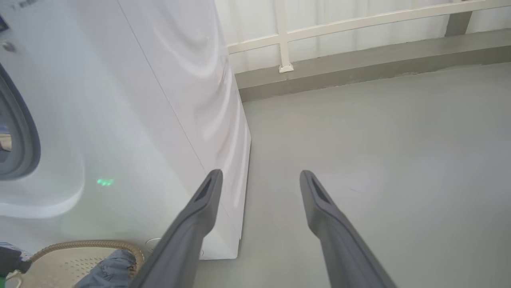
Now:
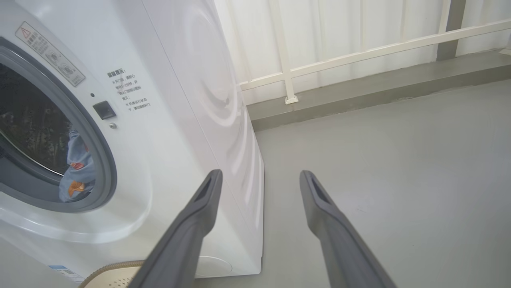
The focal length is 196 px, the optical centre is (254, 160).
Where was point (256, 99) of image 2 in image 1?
[247, 67]
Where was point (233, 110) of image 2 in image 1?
[211, 58]
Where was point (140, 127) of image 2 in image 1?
[37, 41]
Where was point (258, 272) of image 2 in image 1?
[234, 256]
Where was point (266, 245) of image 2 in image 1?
[247, 227]
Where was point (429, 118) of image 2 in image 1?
[435, 95]
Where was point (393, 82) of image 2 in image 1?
[398, 55]
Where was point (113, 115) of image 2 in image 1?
[5, 28]
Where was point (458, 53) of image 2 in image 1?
[468, 30]
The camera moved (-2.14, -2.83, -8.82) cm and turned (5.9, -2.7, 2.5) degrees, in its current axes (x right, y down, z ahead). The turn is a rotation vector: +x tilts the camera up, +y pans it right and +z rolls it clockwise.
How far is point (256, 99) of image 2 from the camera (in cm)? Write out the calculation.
Same point in image 1: (247, 67)
Lens distortion: small
With the camera's turn undone = (247, 67) rotated by (-5.9, 2.7, -2.5) degrees = (253, 91)
Disparity in y = 91 − 99 = -8 px, too small to triangulate
Estimated depth ≈ 122.1 cm
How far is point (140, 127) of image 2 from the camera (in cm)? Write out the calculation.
Same point in image 1: (37, 41)
Lens distortion: too large to triangulate
Estimated depth ≈ 24.5 cm
